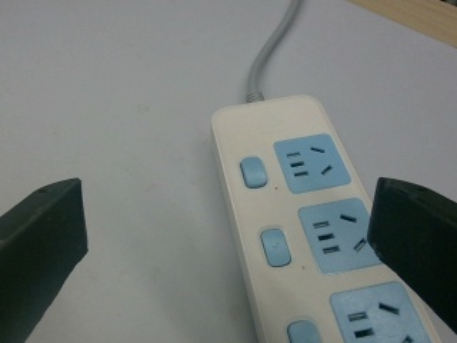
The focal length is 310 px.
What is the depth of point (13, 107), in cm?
24.7
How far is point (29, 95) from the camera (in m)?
0.253
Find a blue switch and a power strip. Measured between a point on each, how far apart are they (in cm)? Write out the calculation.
Blue switch: at (252, 165), depth ≈ 17.1 cm
Power strip: at (329, 296), depth ≈ 13.6 cm
Offset in the image plane ≈ 6.5 cm
Depth offset = 17.1 - 13.6 = 3.5 cm
Straight-line distance = √(offset in the image plane² + depth offset²) = √(6.5² + 3.5²) = 7.4 cm
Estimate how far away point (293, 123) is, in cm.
18.7
